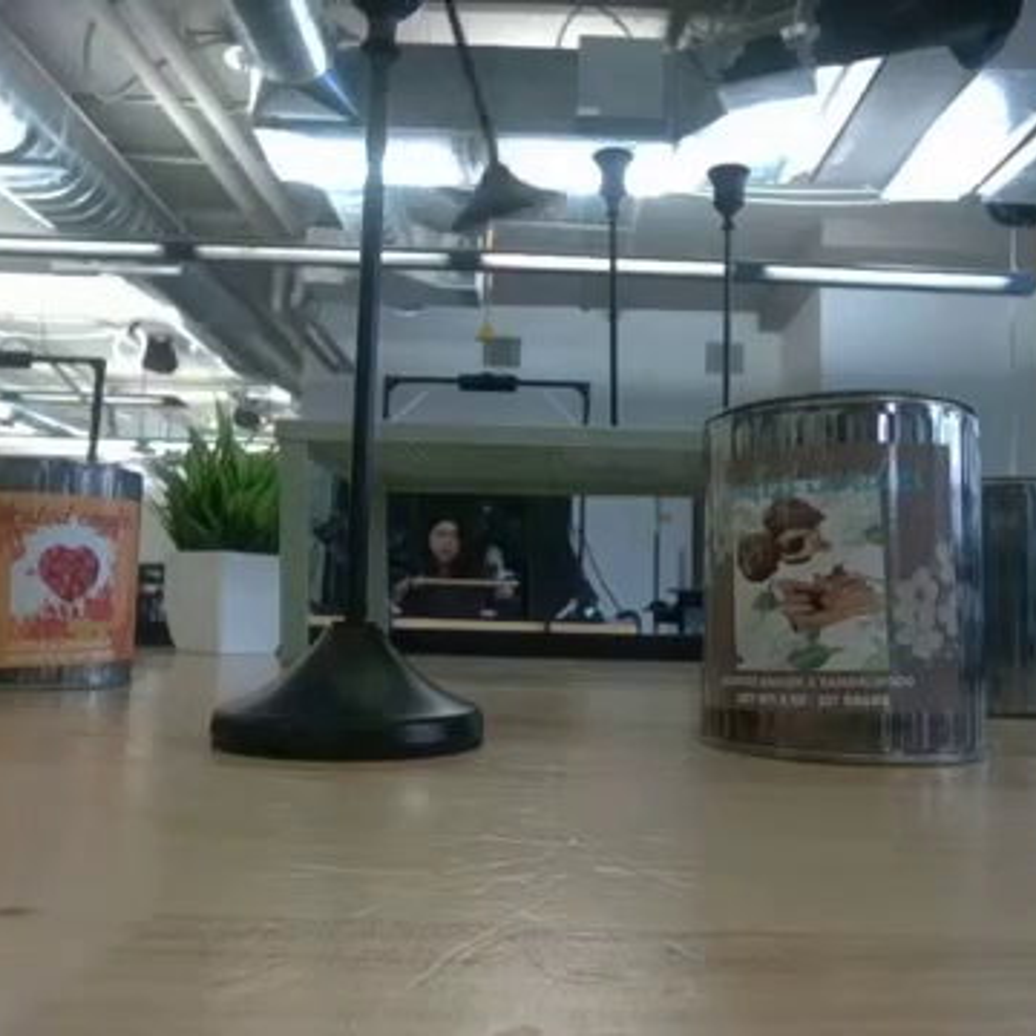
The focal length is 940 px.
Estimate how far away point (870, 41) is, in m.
0.408
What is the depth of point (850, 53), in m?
0.409
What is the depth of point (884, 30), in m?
0.408
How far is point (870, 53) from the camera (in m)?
0.414
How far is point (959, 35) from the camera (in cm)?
41.8
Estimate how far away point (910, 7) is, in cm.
40.7
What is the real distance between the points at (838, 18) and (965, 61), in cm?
12.8
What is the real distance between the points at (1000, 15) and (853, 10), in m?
0.108
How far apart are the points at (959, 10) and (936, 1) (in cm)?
1.0
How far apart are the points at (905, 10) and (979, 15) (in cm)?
3.1
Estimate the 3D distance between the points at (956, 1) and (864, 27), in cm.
4.0
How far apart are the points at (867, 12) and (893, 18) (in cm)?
4.3
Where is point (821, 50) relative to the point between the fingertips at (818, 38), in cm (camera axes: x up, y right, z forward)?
0.3, 0.5, 1.5
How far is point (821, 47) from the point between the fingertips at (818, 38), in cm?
1.6
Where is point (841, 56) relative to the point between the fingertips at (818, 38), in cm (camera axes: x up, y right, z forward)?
-0.1, 1.4, 1.3
